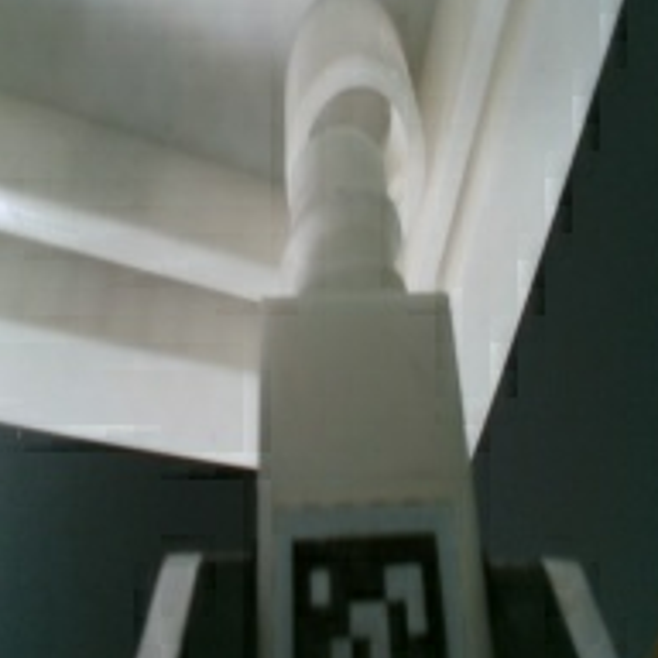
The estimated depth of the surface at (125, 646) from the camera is 22.7 cm.
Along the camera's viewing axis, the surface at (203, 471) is 19.5 cm out.
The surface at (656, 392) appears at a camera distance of 20.2 cm.
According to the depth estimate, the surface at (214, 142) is 15.0 cm from the camera.
